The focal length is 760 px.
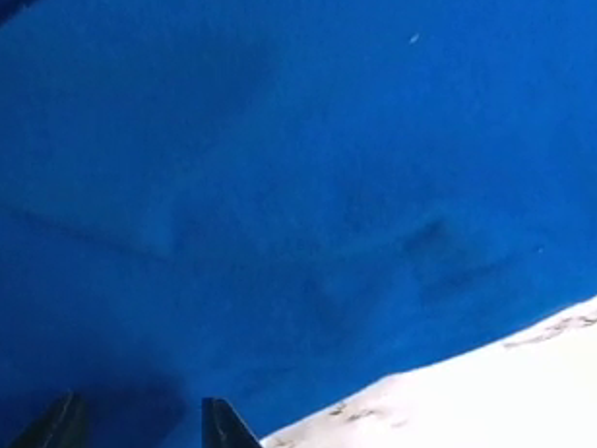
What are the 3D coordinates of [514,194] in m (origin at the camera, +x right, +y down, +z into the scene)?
(0.042, -0.005, 0.162)

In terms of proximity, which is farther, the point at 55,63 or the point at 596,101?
the point at 596,101

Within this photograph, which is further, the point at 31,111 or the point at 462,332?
the point at 462,332

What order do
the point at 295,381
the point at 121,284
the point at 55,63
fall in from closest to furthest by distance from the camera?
the point at 55,63 → the point at 121,284 → the point at 295,381

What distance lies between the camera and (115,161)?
0.436 ft

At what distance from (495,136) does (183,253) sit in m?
0.065

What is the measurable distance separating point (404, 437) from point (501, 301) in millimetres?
44

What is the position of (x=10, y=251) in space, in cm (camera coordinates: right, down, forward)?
(-5.4, 0.5, 13.6)

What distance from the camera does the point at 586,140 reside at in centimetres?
16.5

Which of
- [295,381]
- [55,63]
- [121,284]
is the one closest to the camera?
[55,63]

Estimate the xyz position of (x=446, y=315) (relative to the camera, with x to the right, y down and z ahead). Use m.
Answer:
(0.031, 0.020, 0.170)

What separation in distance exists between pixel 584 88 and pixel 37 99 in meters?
0.104

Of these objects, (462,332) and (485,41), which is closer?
(485,41)

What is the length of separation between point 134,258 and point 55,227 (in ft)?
0.053

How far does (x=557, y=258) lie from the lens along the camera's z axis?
0.170m

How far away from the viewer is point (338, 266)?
0.156 meters

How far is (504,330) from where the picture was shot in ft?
0.577

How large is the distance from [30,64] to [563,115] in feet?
0.335

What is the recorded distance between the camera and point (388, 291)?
16.2cm

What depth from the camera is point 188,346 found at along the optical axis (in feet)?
0.501

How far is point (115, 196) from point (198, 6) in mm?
35

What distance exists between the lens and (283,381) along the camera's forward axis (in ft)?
0.537

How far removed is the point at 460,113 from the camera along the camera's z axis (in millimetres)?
154
